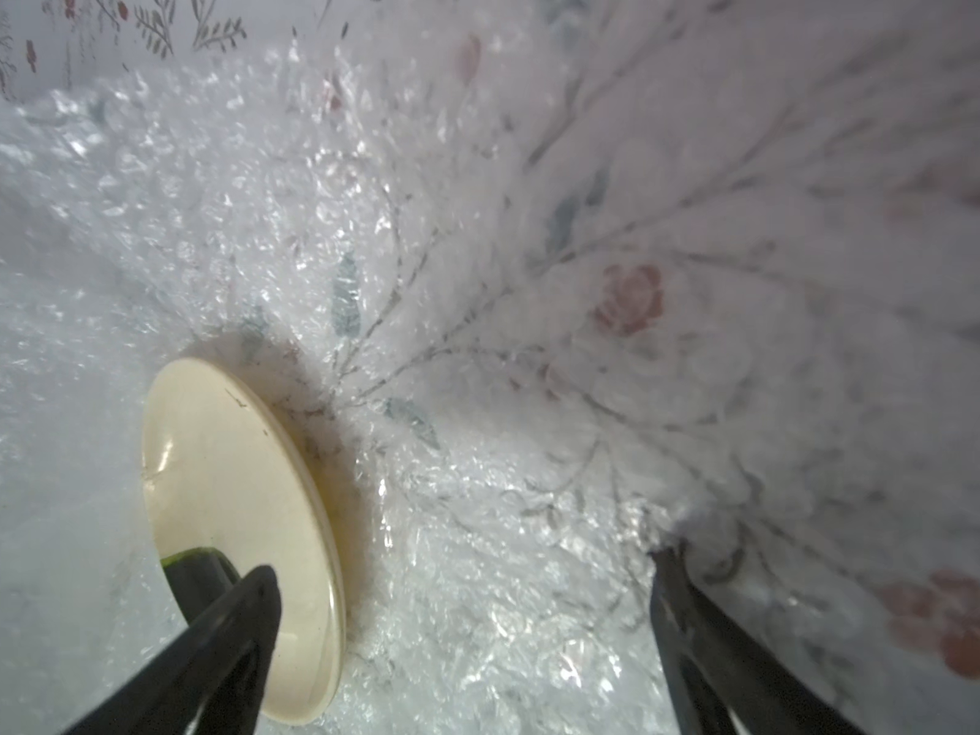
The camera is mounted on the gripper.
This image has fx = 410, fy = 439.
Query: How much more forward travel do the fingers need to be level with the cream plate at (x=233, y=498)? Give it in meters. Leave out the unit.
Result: 0.093
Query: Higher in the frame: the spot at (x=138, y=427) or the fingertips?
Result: the spot at (x=138, y=427)
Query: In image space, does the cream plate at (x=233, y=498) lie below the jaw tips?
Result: no
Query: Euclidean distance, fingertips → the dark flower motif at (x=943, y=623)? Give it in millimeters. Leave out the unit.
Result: 87
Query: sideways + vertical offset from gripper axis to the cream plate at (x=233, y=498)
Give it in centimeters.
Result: left by 12.0 and down by 6.4
